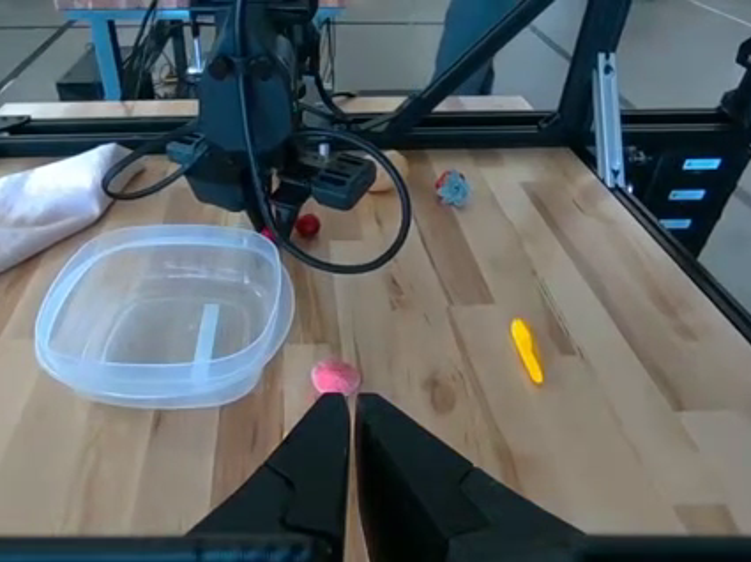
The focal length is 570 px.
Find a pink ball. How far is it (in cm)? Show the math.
Position in the image: (336, 379)
Edge pixels: (311, 375), (359, 378)
Size in the image = √((359 - 311)² + (378 - 375)²) = 48 px
Physical size ≈ 3.4 cm
Distance = focal length × physical size / size in the image = 570 × 3.4 / 48 = 40.4 cm
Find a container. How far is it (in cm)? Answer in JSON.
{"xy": [165, 317], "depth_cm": 46.4}
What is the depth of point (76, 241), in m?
0.55
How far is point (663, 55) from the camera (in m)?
3.29
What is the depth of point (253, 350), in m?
0.39
